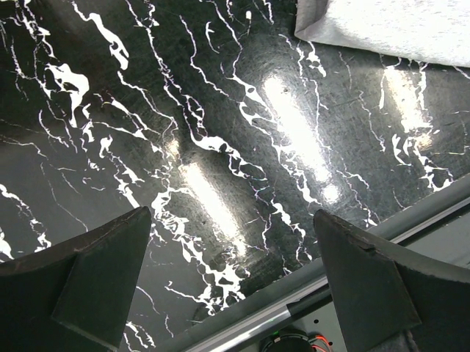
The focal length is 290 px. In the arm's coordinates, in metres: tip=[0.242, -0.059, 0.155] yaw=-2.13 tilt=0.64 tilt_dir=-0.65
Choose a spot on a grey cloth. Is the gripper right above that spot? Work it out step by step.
Grey cloth: pixel (428, 31)
Spot straight below the gripper: (223, 165)
Offset right in the picture ~ 0.177 m
Offset up in the picture ~ 0.125 m
Picture right, in the arm's axes = (cos(yaw), sin(yaw)) = (cos(-2.13), sin(-2.13)) = (-0.531, -0.848)
Picture up, in the arm's axes = (-sin(yaw), cos(yaw)) = (0.848, -0.531)
Move = offset right * picture right + offset up * picture up = 0.177 * (-0.531, -0.848) + 0.125 * (0.848, -0.531) = (0.012, -0.216) m
New position = tip + move = (0.242, -0.059) + (0.012, -0.216) = (0.254, -0.275) m
Length of the move = sqrt(0.012**2 + (-0.216)**2) = 0.216 m
Lined up (within 0.02 m)? 0.216 >= 0.02, so no
